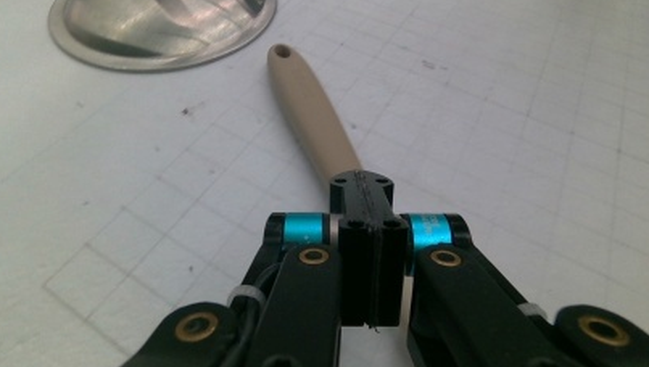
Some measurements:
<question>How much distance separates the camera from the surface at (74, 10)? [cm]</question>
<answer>About 22.7 cm.</answer>
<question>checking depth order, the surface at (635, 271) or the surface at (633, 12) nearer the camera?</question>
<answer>The surface at (635, 271).</answer>
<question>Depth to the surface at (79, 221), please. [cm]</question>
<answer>About 14.7 cm.</answer>
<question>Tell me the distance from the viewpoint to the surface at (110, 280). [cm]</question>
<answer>About 13.3 cm.</answer>
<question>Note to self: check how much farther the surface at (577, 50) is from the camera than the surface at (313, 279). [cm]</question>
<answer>About 17.5 cm.</answer>
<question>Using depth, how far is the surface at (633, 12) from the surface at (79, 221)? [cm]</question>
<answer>About 39.5 cm.</answer>
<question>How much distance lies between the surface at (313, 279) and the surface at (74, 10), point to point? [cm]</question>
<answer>About 26.5 cm.</answer>
